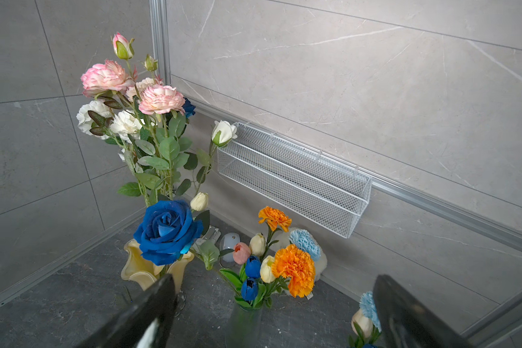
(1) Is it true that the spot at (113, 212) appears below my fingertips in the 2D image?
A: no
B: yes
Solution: A
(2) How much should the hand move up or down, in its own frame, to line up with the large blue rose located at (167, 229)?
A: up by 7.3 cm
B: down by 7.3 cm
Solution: B
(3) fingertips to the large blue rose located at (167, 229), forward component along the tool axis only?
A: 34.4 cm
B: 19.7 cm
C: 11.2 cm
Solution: C
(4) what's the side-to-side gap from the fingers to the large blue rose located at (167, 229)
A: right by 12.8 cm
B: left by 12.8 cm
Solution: B
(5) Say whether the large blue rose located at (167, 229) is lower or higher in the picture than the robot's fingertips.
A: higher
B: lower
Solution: A
